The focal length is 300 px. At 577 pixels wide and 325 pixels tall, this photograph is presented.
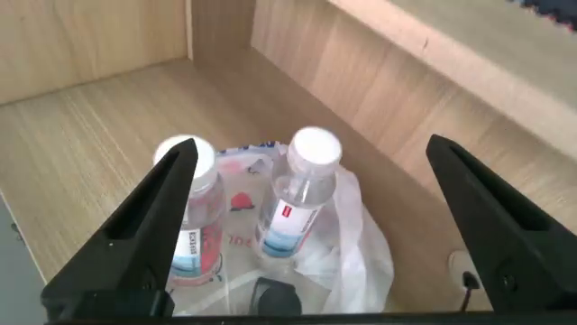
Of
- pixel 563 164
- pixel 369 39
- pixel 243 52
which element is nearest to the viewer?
pixel 563 164

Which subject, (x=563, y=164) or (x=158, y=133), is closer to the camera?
(x=563, y=164)

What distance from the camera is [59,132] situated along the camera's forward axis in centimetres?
36.0

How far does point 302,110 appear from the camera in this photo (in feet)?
1.532

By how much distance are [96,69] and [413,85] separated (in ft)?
1.486

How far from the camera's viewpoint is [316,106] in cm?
48.0

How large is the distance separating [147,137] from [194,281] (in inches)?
7.48

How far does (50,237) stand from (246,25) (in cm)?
45.0

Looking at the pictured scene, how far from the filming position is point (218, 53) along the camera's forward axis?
1.713ft

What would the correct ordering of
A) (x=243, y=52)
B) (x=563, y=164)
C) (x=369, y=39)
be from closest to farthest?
(x=563, y=164), (x=369, y=39), (x=243, y=52)

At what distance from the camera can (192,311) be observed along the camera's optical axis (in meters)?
0.306

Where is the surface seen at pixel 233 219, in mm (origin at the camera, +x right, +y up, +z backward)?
(-66, -74, -379)

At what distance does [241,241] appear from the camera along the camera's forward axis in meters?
0.364

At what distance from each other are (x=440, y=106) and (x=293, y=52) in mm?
254

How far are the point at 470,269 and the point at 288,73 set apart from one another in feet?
1.311

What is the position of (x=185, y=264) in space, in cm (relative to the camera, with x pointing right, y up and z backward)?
(-8.7, -8.9, -25.9)

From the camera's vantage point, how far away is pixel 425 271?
0.334 meters

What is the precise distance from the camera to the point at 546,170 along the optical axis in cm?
29.4

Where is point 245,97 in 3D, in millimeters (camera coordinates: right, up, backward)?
(-61, 103, -461)

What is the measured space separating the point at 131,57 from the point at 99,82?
0.068m

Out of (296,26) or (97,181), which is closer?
(97,181)

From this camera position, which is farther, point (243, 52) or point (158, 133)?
point (243, 52)

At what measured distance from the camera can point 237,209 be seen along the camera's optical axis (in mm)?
388
